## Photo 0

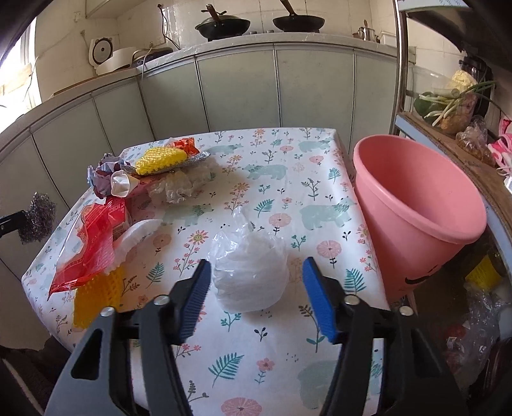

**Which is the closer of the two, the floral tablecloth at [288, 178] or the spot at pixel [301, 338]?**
spot at pixel [301, 338]

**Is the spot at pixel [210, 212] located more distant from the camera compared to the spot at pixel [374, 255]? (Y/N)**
Y

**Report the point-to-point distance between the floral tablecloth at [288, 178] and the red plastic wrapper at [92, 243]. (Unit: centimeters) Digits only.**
26.2

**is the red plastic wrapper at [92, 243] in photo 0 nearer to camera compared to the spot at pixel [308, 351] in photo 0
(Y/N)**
N

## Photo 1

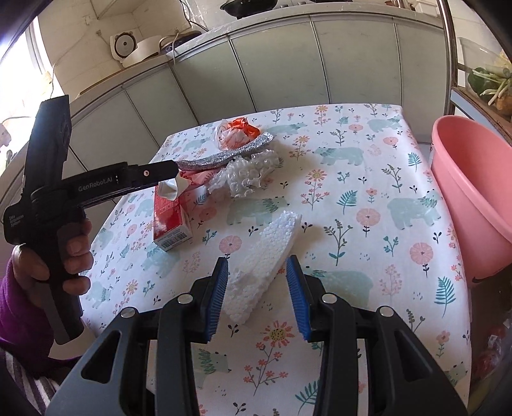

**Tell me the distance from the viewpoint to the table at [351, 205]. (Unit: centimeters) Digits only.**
17.4

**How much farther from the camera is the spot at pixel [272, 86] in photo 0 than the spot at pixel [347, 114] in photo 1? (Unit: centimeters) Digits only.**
55.4

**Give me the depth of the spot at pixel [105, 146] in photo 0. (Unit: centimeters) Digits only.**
67.7

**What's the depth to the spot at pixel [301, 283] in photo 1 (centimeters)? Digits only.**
9.0

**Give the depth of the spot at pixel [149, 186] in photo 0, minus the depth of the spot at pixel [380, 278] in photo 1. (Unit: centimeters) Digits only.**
10.1

